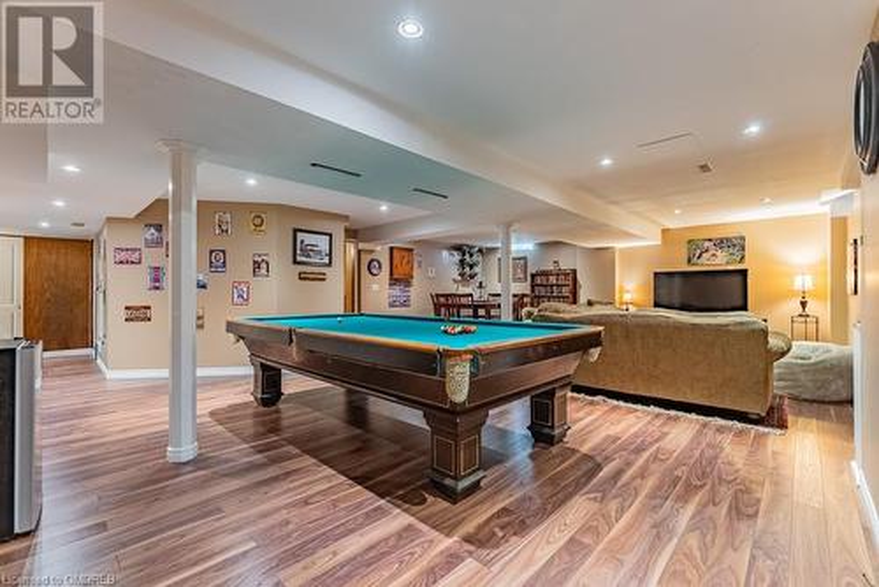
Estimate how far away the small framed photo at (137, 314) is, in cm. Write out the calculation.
Endpoints: (123, 313), (152, 313)
Actual span: about 39.0 cm
Span in pixels = 152 - 123 = 29 px
Focal length: about 400 px
Depth = focal length * actual span / span in pixels = 400 * 39.0 / 29 = 537.9 cm
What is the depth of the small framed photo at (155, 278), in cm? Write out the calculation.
Endpoints: (156, 265), (156, 290)
Actual span: about 35.2 cm
Span in pixels = 290 - 265 = 25 px
Depth = focal length * actual span / span in pixels = 400 * 35.2 / 25 = 563.2 cm
